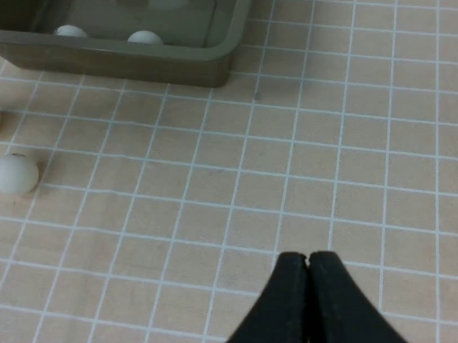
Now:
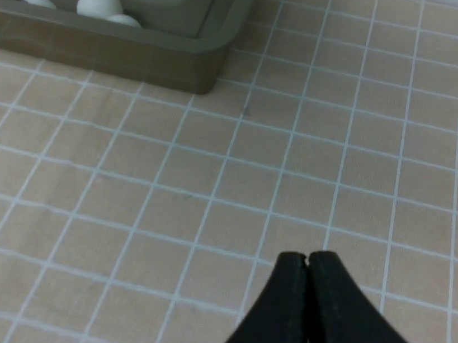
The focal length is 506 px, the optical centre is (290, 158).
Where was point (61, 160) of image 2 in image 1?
[116, 155]
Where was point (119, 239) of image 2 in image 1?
[172, 211]
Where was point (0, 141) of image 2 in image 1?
[64, 146]
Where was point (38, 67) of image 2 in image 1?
[81, 82]
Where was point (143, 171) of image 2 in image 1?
[182, 155]
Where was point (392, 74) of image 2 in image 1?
[376, 48]
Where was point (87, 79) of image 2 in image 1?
[123, 86]
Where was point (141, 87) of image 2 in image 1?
[168, 88]
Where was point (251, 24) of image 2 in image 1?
[252, 20]
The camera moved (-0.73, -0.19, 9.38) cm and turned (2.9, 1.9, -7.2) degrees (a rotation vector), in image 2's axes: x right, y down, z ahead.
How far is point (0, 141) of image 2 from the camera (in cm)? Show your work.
In image 1: (64, 146)
Lens distortion: small
Corrected for the turn = (64, 146) rotated by (-2.9, -1.9, 7.2) degrees = (46, 142)
Disparity in x = 46 − 0 = 46 px
Pixels from centre = 46 − 290 = -244 px
Depth = (focal length × move right − pixels from centre × move ahead) ÷ disparity = (506 × (-0.73) − (-244) × 9.38) ÷ 46 = (-369.38 − (-2288.72)) ÷ 46 = 1919.34 ÷ 46 = 41.7 cm
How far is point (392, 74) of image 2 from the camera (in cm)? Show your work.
In image 1: (376, 48)
Lens distortion: small
Corrected for the turn = (376, 48) rotated by (-2.9, -1.9, 7.2) degrees = (369, 85)
Disparity in x = 369 − 392 = -23 px
Pixels from centre = 369 − 290 = 79 px
Depth = (focal length × move right − pixels from centre × move ahead) ÷ disparity = (506 × (-0.73) − 79 × 9.38) ÷ (-23) = (-369.38 − 741.02) ÷ (-23) = -1110.4 ÷ (-23) = 48.3 cm
